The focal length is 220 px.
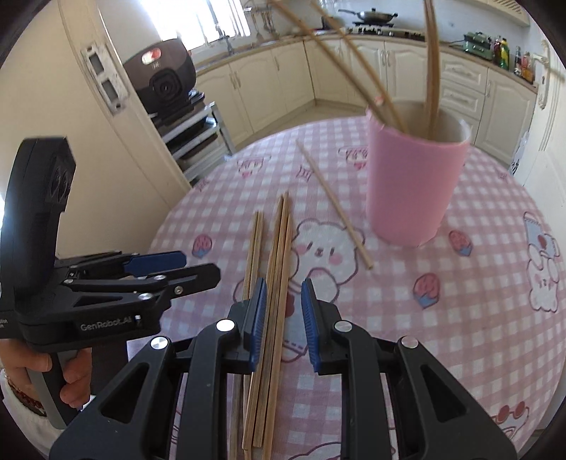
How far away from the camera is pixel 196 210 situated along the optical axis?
273 millimetres

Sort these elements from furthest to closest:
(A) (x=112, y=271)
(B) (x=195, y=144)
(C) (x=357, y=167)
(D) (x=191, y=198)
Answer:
(B) (x=195, y=144)
(D) (x=191, y=198)
(C) (x=357, y=167)
(A) (x=112, y=271)

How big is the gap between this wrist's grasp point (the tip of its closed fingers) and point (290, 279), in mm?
57

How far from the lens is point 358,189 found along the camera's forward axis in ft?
0.755

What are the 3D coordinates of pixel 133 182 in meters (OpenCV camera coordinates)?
(-0.250, -0.080, 0.300)

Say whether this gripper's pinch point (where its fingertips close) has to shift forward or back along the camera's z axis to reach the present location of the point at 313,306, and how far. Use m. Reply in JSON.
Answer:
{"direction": "back", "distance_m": 0.033}

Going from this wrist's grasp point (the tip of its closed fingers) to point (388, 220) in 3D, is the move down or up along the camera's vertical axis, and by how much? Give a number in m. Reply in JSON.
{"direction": "up", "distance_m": 0.045}

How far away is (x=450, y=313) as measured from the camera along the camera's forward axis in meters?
0.128

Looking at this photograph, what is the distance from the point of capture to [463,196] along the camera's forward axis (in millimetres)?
187

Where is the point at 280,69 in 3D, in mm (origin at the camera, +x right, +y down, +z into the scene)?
(-19, -1355, 1480)

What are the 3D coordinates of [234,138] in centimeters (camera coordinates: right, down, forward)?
(-37.7, -71.1, 156.3)

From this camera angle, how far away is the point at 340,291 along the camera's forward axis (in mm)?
169

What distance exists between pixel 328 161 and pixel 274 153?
0.282 feet

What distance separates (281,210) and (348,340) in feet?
0.584

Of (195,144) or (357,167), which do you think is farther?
(195,144)

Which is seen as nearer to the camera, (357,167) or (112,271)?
(112,271)

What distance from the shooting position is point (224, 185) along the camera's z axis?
0.291 m

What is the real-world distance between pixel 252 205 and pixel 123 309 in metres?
0.194

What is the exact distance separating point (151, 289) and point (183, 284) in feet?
0.079

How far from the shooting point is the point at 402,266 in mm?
166

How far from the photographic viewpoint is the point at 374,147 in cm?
13.4

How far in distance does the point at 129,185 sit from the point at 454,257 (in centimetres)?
45.0

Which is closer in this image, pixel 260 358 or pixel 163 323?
pixel 260 358

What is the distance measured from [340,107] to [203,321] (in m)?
2.181

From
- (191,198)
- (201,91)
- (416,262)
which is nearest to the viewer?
(416,262)

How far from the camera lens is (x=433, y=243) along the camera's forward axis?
0.169 metres

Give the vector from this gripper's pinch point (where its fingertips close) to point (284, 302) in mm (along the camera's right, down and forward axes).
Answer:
(1, 22, 43)
